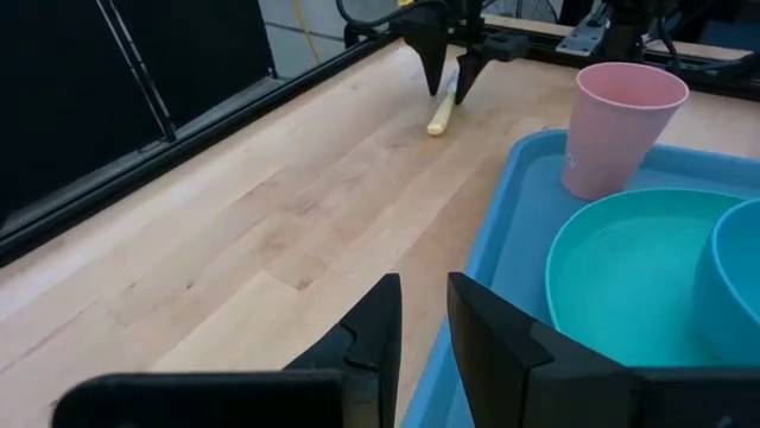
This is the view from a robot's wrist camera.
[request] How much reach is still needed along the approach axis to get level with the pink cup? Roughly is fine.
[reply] approximately 255 mm
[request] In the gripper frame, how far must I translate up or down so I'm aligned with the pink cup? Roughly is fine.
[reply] 42 mm up
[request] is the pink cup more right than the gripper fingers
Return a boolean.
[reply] true
